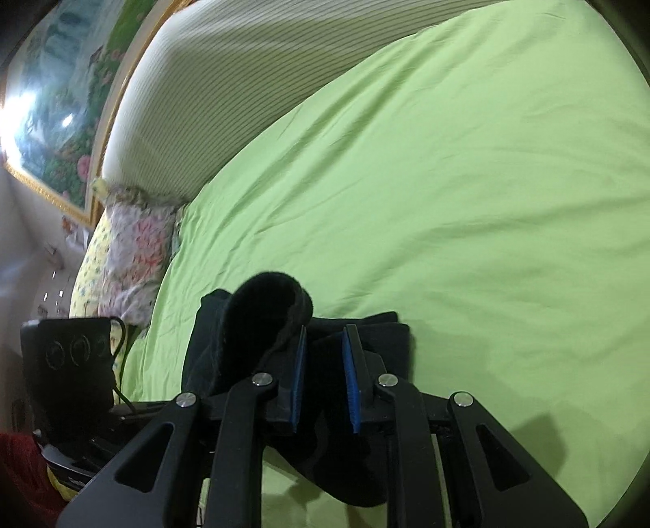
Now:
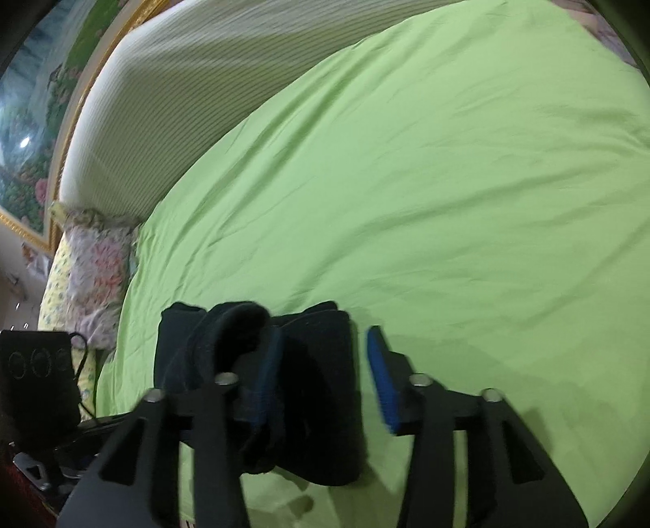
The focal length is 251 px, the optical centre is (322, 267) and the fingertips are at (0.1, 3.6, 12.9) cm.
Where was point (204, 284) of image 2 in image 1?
[249, 273]
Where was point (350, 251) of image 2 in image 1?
[414, 258]
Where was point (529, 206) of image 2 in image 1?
[602, 230]
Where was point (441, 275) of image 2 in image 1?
[509, 297]
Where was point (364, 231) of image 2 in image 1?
[429, 237]
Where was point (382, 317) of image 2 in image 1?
[444, 335]
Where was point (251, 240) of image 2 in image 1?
[303, 232]
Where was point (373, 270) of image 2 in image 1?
[438, 282]
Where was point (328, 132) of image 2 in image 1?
[390, 124]
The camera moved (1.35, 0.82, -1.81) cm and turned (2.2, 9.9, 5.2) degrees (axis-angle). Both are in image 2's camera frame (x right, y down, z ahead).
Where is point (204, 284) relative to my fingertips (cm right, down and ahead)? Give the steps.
Same point in image 1: (249, 273)
Lens distortion: small
Corrected for the turn = (249, 273) rotated by (-2.2, -9.9, -5.2) degrees = (200, 293)
Shift in y = 293 - 284 = 9 px, too small to triangulate
Depth by eye ≈ 32.9 cm
Right of the camera ≈ -16.7 cm
Down from the camera ≈ 2.4 cm
Offset = (right, down, depth) - fingertips = (-16.7, 2.4, 32.9) - (0.1, 3.6, 12.9) = (-16.8, -1.2, 20.0) cm
If I closed now, would that point be between the fingertips? no
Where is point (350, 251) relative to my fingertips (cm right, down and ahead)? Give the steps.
Same point in image 1: (414, 258)
Lens distortion: too large to triangulate
Depth by eye ≈ 21.0 cm
Right of the camera = (x - centre x) * depth / focal length = (350 - 322) * 21.0 / 251 = 2.3 cm
Down from the camera = (y - centre y) * depth / focal length = (251 - 267) * 21.0 / 251 = -1.3 cm
Offset = (right, down, depth) - fingertips = (2.3, -1.3, 21.0) - (0.1, 3.6, 12.9) = (2.2, -4.9, 8.1) cm
If I closed now, would that point be between the fingertips? no
